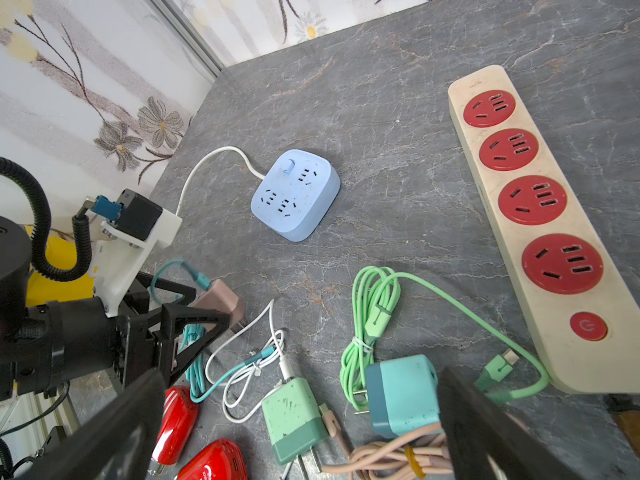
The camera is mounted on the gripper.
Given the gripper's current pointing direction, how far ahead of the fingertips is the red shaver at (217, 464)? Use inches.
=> Approximately 2.5 in.
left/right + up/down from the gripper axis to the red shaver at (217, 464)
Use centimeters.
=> Shift 7.0 cm left and 18.5 cm down.
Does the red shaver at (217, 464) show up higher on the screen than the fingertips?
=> No.
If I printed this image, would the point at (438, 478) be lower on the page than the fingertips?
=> Yes.
